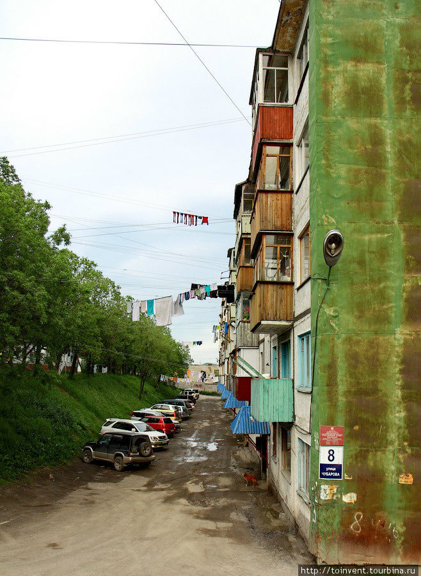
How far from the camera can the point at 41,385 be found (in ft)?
91.3

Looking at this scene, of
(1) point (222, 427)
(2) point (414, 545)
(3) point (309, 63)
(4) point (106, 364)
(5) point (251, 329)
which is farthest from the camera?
(4) point (106, 364)

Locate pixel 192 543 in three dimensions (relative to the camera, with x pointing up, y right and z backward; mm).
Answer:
(-6189, -443, -11320)

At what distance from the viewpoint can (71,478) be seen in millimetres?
19438

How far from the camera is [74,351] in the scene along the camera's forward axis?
35.0 m

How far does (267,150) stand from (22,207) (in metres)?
9.25

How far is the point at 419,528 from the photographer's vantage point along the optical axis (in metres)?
9.95

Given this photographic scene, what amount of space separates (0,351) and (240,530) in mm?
10228

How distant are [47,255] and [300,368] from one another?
35.1ft

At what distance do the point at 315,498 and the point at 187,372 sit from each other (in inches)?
2565

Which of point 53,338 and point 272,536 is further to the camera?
point 53,338

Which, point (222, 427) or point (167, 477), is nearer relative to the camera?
point (167, 477)

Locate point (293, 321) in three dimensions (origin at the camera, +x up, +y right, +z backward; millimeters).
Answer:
(-988, 2436, -13711)

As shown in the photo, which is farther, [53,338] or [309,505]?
[53,338]

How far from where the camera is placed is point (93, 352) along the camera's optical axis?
109 ft

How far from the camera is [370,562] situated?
9797 millimetres

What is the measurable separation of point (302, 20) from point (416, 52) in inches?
148

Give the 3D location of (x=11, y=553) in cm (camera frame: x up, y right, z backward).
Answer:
(-585, -440, -1029)

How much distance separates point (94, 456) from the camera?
73.7 ft

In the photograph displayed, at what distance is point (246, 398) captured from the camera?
1720 centimetres

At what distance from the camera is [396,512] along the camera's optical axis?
10008mm

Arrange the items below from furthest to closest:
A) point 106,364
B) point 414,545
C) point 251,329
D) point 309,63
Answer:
point 106,364, point 251,329, point 309,63, point 414,545

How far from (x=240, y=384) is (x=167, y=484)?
5.50 metres
